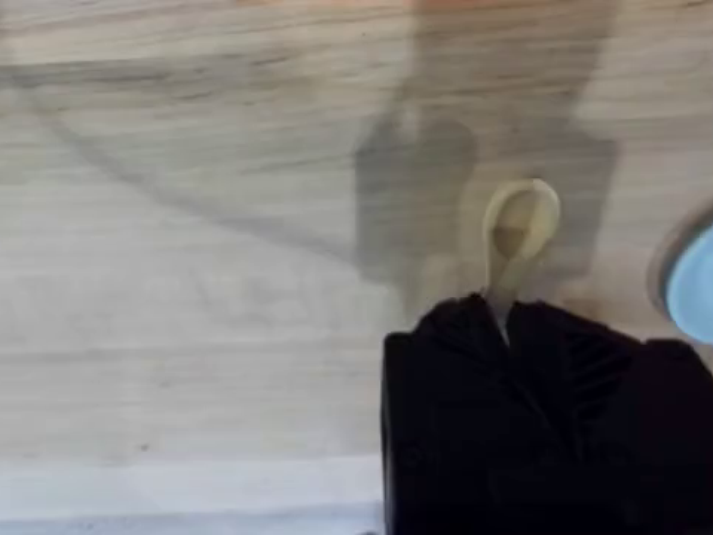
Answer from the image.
For this image, determine the depth of the spot at x=587, y=173.
[1] 22.2 centimeters
[2] 11.2 centimeters
1
For this image, determine the depth of the spot at x=430, y=231.
[1] 90.5 centimeters
[2] 46.4 centimeters
[3] 176.7 centimeters
[4] 23.8 centimeters
4
For this image, determine the depth of the spot at x=30, y=352.
[1] 14.3 centimeters
[2] 7.4 centimeters
[3] 3.8 centimeters
[4] 27.8 centimeters
4
For this image, determine the depth of the spot at x=599, y=140.
[1] 21.4 centimeters
[2] 10.1 centimeters
1
For this image, determine the depth of the spot at x=244, y=335.
[1] 27.1 centimeters
[2] 55.2 centimeters
1
For this image, determine the depth of the spot at x=446, y=164.
[1] 42.7 centimeters
[2] 22.0 centimeters
2
I want to know how far the spot at x=660, y=180 is from the camera.
[1] 22.4 centimeters
[2] 48.4 centimeters
1
